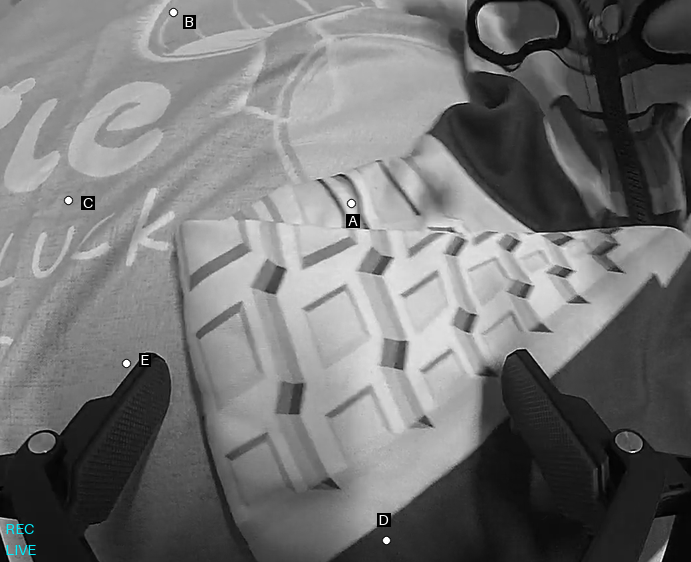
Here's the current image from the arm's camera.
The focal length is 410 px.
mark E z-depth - 11.6 cm.
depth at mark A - 14.3 cm.
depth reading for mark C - 14.1 cm.
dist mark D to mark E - 9.4 cm.
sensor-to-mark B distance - 21.2 cm.
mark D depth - 9.4 cm.
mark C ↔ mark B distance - 16.2 cm.
